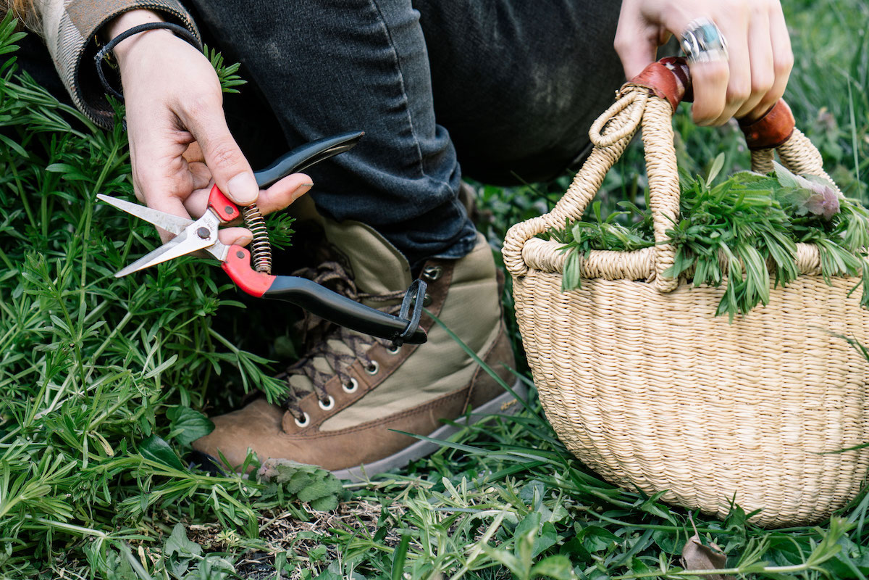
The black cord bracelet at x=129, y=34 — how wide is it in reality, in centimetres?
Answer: 5.3cm
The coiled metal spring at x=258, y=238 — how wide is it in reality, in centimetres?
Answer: 0.9cm
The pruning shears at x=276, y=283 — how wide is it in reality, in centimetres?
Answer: 9.5cm
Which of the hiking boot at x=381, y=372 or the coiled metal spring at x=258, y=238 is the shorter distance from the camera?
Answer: The coiled metal spring
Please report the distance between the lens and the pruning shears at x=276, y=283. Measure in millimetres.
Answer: 464mm
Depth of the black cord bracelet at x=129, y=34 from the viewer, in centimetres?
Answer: 46.3cm
